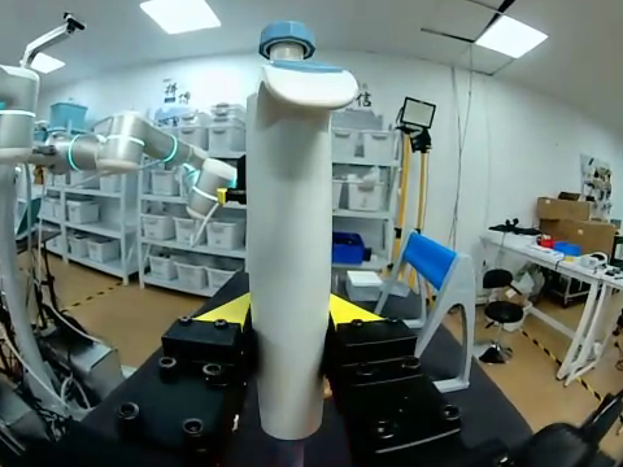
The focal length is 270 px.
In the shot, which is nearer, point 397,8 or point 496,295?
point 397,8

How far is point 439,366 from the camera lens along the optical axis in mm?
502

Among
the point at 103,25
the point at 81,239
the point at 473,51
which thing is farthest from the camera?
the point at 81,239

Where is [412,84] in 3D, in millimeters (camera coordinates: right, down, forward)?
(1106, -1531, 2461)

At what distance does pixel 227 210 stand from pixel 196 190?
2.107m

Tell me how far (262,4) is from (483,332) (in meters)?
3.367

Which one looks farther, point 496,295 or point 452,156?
point 452,156

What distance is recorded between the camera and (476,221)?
264.4cm

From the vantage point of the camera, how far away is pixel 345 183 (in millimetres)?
2114

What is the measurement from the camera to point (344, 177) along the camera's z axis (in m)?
2.107

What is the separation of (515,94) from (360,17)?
7.398 ft

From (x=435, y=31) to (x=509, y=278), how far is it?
2.205 m

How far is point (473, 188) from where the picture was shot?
2.595 metres

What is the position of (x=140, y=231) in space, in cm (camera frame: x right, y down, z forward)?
(-164.8, 2.8, 229.8)

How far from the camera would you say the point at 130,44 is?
199.3 centimetres

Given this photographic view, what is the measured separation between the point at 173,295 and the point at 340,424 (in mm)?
2476

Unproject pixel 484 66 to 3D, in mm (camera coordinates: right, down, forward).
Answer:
(2052, -1794, 2236)

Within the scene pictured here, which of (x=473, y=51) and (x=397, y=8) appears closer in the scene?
(x=397, y=8)

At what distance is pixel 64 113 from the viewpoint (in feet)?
6.794

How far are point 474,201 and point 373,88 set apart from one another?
1.636 metres

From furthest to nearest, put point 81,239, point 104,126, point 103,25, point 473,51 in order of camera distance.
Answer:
point 81,239, point 104,126, point 473,51, point 103,25

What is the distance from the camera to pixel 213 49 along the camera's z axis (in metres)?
2.406

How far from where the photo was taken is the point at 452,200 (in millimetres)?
2621
